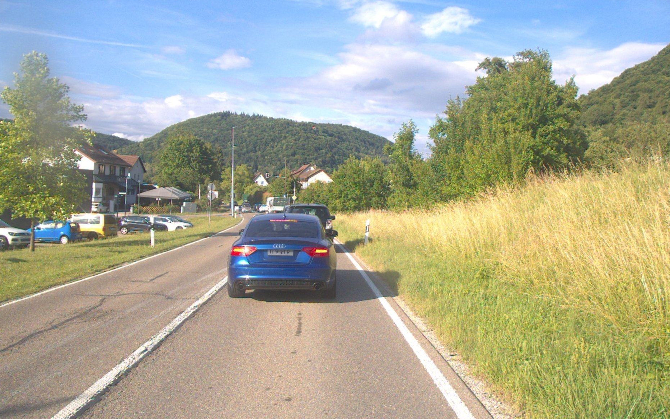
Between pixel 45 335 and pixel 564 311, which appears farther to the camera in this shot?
pixel 564 311

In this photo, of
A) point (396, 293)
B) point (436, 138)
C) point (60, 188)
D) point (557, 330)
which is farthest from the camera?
point (436, 138)

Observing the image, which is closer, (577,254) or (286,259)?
(577,254)

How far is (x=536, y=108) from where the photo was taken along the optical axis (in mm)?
29618

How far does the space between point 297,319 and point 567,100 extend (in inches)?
1172

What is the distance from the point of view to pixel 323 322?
775 centimetres

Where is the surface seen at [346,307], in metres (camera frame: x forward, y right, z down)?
(9.10, 0.19, 1.46)

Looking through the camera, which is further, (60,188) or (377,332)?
(60,188)

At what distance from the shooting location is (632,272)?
6522 millimetres

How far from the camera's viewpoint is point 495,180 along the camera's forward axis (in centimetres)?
2239

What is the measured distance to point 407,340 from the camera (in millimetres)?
6784

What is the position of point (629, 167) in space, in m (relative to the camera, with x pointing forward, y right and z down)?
(13.59, 6.93, -0.93)

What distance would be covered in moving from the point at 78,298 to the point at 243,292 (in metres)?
2.68

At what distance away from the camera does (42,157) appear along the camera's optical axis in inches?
912

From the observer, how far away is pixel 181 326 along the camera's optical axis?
736 centimetres

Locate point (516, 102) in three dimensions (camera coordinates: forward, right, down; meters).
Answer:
(30.24, 9.49, -5.35)

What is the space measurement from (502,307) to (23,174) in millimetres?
21196

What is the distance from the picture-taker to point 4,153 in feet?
75.9

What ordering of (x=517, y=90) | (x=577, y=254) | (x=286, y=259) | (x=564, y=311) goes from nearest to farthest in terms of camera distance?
(x=564, y=311) < (x=577, y=254) < (x=286, y=259) < (x=517, y=90)

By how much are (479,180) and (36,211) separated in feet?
57.7

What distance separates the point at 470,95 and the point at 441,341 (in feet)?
101

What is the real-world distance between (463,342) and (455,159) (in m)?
20.7

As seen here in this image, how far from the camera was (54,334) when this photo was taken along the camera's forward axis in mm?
6771
